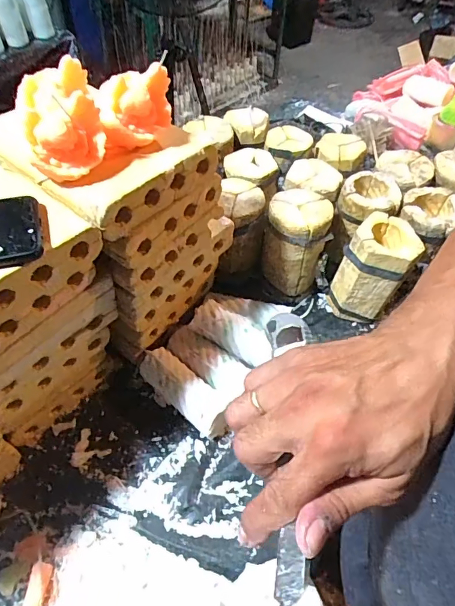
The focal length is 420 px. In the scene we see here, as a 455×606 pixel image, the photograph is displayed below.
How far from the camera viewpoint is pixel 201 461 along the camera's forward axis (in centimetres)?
54.4

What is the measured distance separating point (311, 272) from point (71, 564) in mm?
489

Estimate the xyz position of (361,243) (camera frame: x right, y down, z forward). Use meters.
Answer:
(0.180, -0.080, 0.567)

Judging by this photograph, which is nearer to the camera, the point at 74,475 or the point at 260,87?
the point at 74,475

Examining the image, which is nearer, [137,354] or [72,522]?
[72,522]

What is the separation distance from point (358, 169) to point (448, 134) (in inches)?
15.58

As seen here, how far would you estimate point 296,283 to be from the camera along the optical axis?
0.660m

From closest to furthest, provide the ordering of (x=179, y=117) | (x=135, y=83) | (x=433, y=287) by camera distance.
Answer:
(x=433, y=287)
(x=135, y=83)
(x=179, y=117)

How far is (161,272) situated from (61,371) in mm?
174

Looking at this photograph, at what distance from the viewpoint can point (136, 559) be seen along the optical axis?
1.551 ft

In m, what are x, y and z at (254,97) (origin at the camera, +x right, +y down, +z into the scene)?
(0.157, -1.180, 2.429)

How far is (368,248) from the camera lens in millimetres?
561

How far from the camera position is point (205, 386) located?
0.577 m

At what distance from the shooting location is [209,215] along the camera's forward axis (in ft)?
1.685

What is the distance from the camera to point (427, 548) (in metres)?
0.227

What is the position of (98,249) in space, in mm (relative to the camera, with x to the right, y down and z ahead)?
(-121, -50, 395)

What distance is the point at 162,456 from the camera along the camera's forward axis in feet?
1.812

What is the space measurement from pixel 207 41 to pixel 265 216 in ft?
6.890

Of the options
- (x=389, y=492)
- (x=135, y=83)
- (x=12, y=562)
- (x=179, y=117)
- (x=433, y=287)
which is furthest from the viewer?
(x=179, y=117)

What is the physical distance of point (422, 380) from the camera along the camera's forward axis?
232 mm

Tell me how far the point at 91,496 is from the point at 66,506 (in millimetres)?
30

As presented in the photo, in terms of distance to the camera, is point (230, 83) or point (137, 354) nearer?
point (137, 354)

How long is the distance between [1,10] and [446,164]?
1.292 meters
